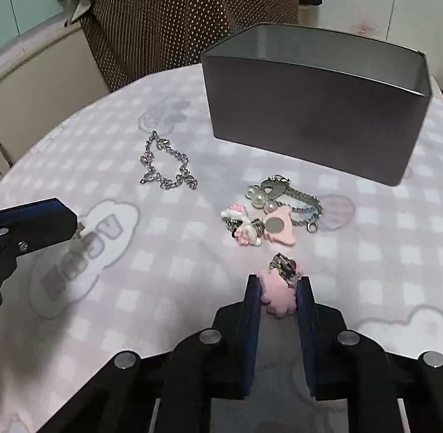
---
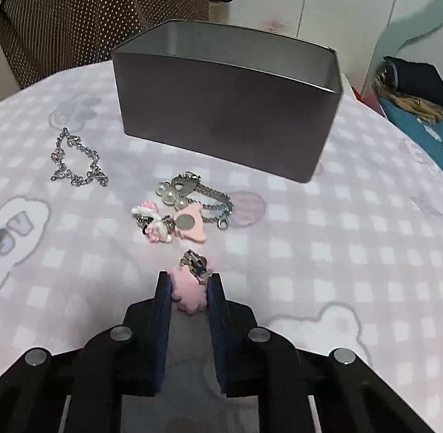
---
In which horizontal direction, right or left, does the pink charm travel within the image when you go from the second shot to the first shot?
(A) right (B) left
A
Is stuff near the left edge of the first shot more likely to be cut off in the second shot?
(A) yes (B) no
A
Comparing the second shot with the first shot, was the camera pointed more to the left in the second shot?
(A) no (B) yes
A
